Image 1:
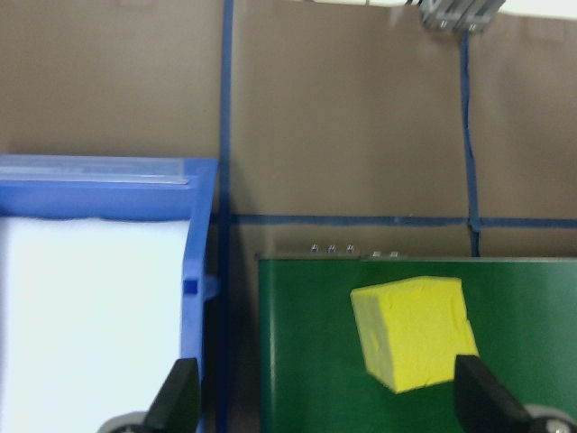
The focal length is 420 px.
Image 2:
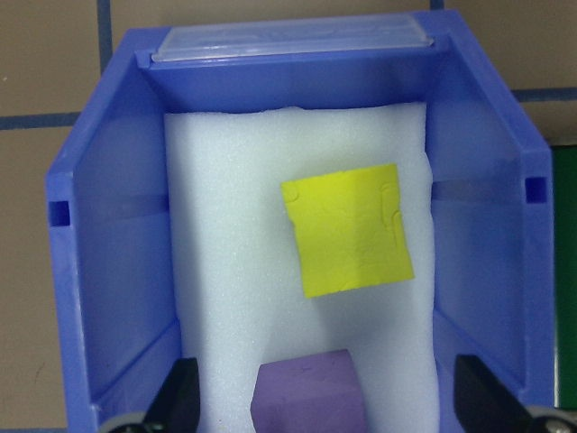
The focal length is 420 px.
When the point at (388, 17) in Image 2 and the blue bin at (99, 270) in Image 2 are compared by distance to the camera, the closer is the blue bin at (99, 270) in Image 2.
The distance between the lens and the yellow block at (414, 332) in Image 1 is 287 mm.
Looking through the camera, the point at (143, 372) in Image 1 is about 338 mm away.
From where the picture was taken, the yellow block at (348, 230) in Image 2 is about 214 mm away.
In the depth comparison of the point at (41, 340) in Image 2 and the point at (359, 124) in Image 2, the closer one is the point at (359, 124) in Image 2.
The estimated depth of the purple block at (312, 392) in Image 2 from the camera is 227 mm.
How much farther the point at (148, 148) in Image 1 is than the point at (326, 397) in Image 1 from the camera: 87 mm.
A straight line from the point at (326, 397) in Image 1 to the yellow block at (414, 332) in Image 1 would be 83 mm long.
